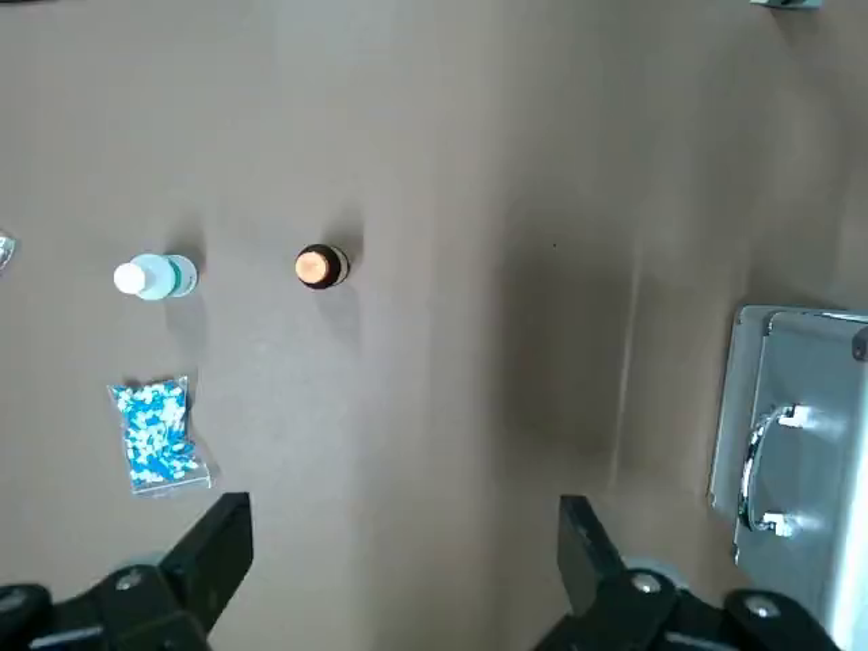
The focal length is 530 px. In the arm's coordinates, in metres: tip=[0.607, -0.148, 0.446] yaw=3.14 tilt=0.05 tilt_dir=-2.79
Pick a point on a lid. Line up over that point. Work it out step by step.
Lid: pixel (130, 281)
Where the gripper would land: (416, 335)
Offset right in the picture ≈ -0.266 m
Offset up in the picture ≈ 0.064 m
Picture right, in the arm's axes = (cos(yaw), sin(yaw)) = (cos(3.14), sin(3.14)) = (-1.000, 0.002)
Picture up, in the arm's axes = (-sin(yaw), cos(yaw)) = (-0.002, -1.000)
Move = offset right × picture right + offset up × picture up = -0.266 × (-1.000, 0.002) + 0.064 × (-0.002, -1.000) = (0.266, -0.065) m
New position = tip + move = (0.607, -0.148) + (0.266, -0.065) = (0.873, -0.213) m
Distance to move = √(0.266² + (-0.065)²) = 0.274 m
Lined up to begin with (within 0.02 m)? 0.274 ≥ 0.02, so no
